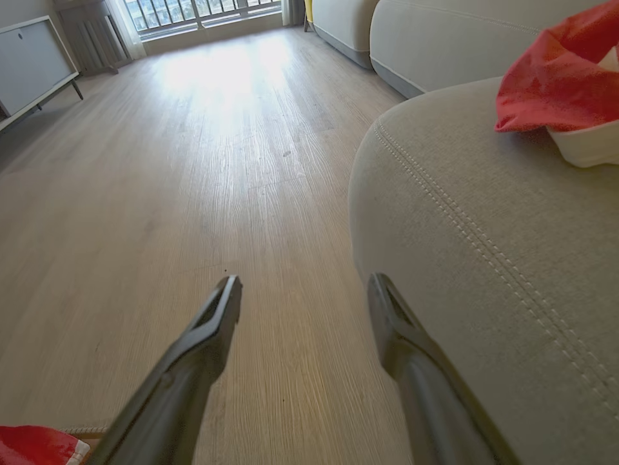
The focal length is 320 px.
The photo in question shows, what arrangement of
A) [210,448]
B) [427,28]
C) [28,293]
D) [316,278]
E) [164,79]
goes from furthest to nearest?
[164,79] → [427,28] → [28,293] → [316,278] → [210,448]

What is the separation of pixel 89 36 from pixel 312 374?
3391mm

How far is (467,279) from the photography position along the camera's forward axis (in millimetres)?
217

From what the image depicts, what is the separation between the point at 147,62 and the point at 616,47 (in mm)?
3308

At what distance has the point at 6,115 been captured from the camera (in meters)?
1.407

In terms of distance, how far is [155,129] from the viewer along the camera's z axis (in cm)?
146.3

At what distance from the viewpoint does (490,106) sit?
289 millimetres

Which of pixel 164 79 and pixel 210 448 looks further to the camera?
pixel 164 79

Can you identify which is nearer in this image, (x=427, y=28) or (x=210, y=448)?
(x=210, y=448)

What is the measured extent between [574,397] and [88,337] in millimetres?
762

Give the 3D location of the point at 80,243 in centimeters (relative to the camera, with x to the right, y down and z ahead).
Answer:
(-64.9, 3.1, 88.1)

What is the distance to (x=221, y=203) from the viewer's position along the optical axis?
36.07 inches

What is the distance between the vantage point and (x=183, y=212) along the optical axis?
91.1 centimetres

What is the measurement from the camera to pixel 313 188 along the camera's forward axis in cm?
89.8

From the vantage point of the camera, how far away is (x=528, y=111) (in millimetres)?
224

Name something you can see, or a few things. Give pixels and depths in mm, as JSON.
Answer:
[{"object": "seat", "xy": [534, 258], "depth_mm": 185}]

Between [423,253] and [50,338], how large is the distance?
76.8cm

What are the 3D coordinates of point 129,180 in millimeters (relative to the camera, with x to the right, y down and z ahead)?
(-642, -185, 1118)
